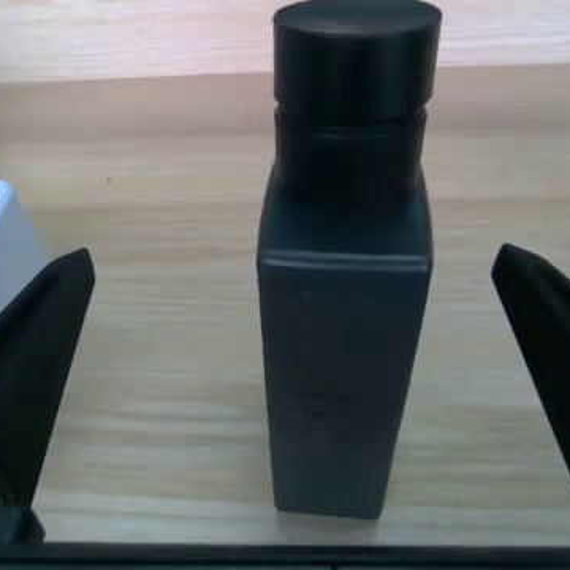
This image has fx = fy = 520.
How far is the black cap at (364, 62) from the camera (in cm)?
8.8
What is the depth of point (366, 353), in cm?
10.7
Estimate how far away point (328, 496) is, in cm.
15.3
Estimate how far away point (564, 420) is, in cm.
9.4
